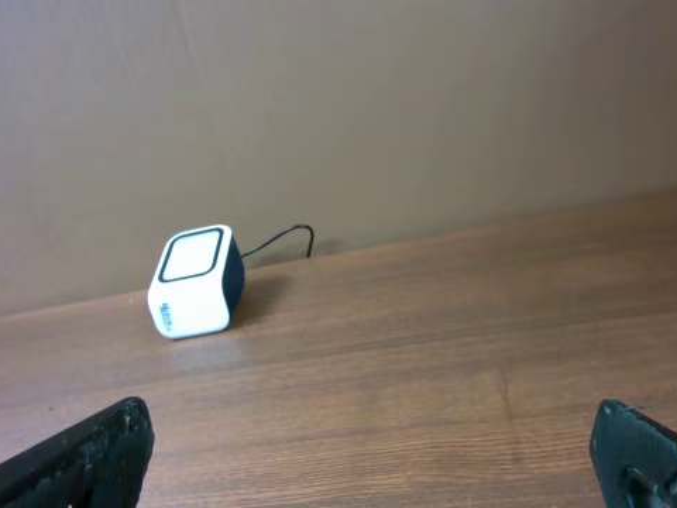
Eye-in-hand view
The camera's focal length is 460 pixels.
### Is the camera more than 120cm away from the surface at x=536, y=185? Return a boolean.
false

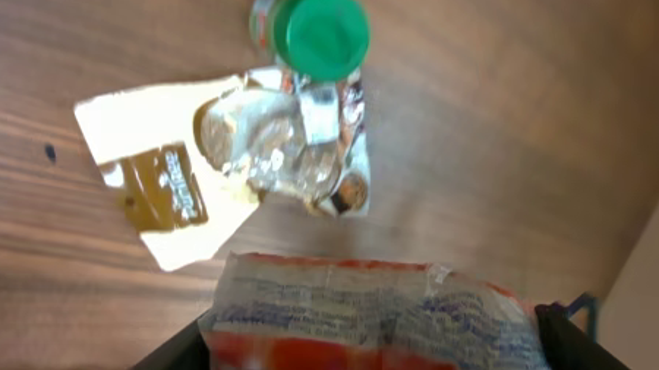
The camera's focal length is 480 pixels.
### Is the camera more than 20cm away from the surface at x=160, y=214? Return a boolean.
true

